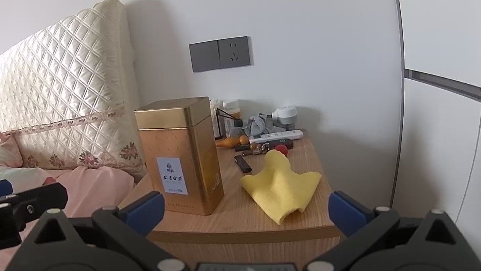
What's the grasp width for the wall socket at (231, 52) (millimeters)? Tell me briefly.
82 millimeters
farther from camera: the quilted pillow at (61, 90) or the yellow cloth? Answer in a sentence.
The quilted pillow is the farther one.
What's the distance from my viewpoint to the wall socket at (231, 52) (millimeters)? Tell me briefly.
About 691 millimeters from the camera.
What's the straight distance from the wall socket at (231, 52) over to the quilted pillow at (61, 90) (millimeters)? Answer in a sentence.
I'd say 529 millimeters.
